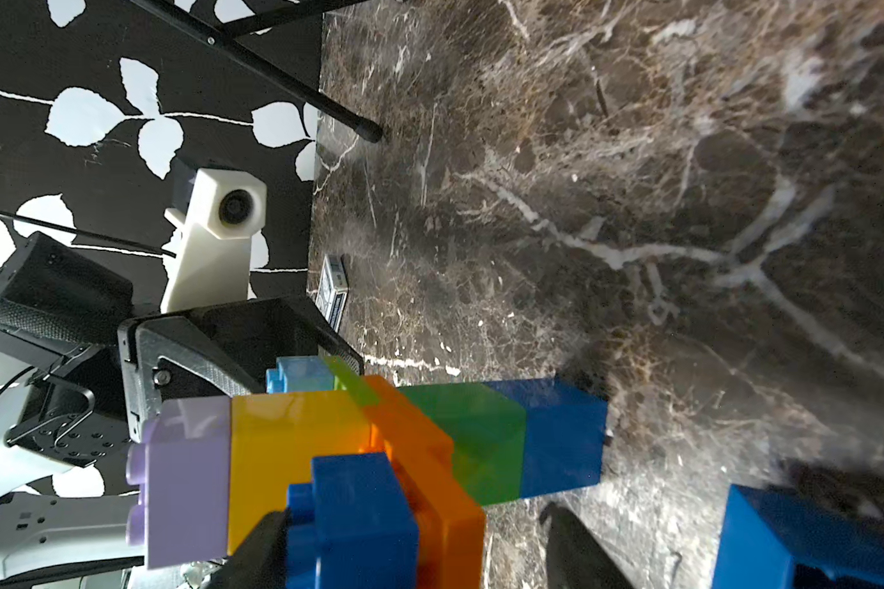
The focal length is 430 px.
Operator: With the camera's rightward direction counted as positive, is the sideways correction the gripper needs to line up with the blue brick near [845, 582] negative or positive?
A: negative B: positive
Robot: B: positive
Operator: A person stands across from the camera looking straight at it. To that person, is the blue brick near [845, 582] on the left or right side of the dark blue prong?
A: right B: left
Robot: B: left
